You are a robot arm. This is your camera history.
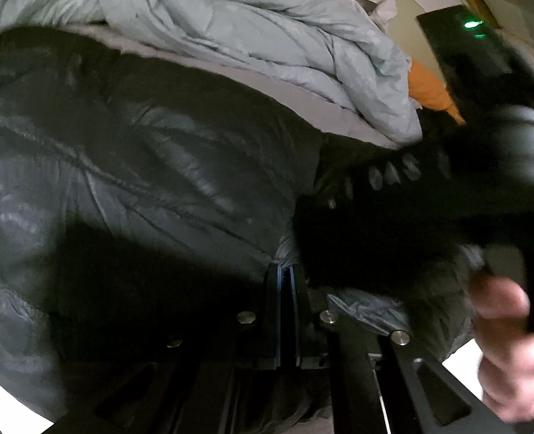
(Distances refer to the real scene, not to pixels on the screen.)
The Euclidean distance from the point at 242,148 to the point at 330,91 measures 46.6 cm.
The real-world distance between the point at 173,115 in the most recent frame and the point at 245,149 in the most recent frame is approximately 4.2 cm.
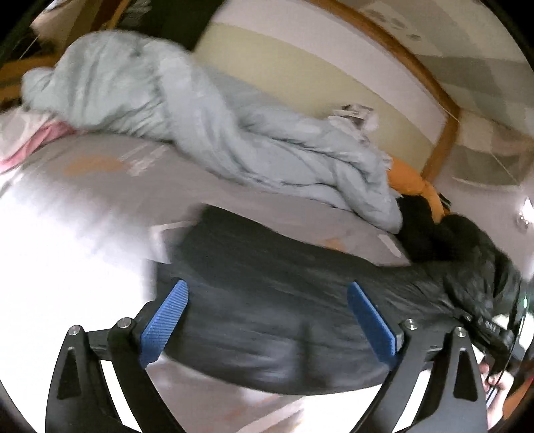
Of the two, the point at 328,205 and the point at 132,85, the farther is the point at 328,205.
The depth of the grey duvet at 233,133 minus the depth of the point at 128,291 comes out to 26.9 cm.
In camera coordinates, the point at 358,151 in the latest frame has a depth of 58.1 cm.
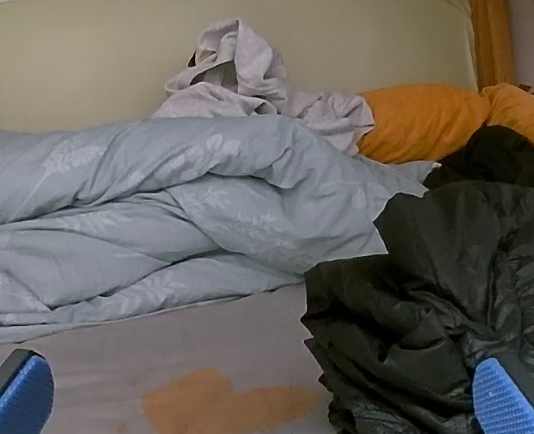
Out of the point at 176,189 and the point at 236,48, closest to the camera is the point at 176,189.
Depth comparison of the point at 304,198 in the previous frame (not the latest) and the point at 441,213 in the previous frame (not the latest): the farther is the point at 441,213 in the previous frame (not the latest).
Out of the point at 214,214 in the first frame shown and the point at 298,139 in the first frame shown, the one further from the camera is the point at 298,139 in the first frame shown.
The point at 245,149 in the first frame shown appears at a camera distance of 12.1 cm.
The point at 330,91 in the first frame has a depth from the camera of 47.5 cm.
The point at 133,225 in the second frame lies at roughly 25.2 cm from the camera.
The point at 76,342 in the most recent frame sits 48.7 cm from the camera.
